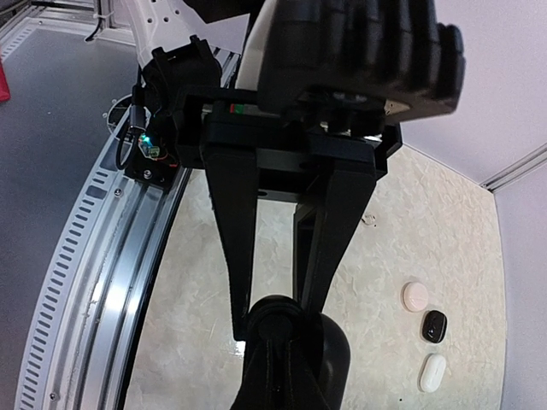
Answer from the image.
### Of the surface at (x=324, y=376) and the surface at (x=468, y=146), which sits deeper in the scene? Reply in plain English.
The more distant is the surface at (x=468, y=146).

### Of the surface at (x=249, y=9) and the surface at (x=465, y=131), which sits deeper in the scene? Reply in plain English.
The more distant is the surface at (x=465, y=131).

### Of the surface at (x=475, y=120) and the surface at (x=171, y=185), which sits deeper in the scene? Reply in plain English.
The more distant is the surface at (x=475, y=120).

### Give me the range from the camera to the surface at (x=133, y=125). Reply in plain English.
Maybe 30.5 centimeters.

